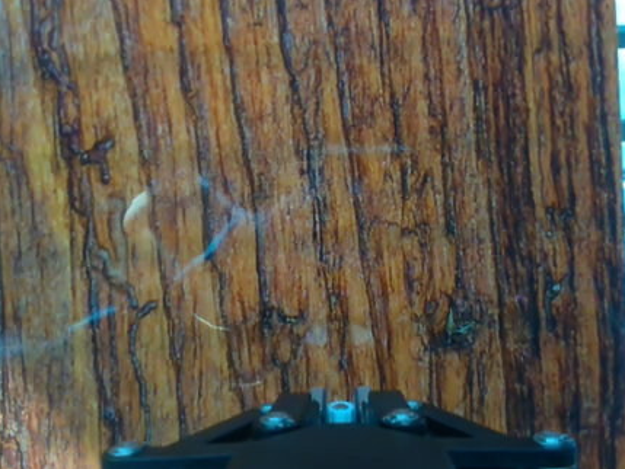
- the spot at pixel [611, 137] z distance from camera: 275 millimetres
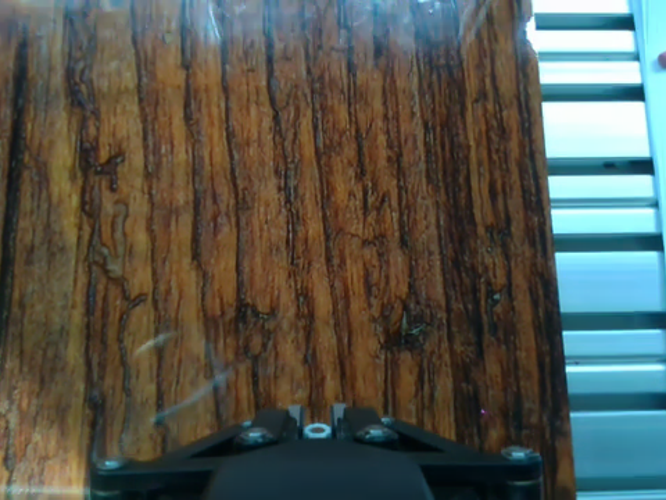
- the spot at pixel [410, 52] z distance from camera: 327 millimetres
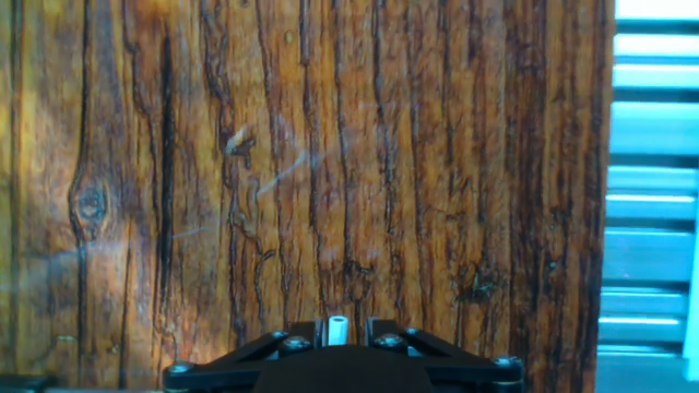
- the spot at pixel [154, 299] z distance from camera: 316 millimetres
